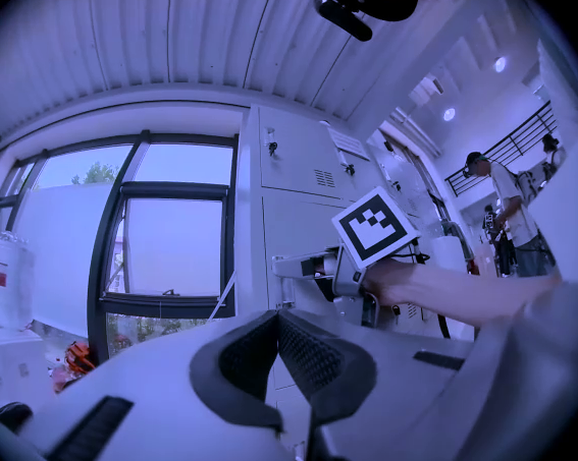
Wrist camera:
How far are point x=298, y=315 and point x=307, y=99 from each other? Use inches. 77
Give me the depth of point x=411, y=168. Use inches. 38
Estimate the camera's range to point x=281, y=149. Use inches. 18
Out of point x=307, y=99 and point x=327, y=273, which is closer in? point x=327, y=273
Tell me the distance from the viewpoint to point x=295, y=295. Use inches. 12
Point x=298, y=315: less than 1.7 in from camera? no
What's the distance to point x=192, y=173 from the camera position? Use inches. 45
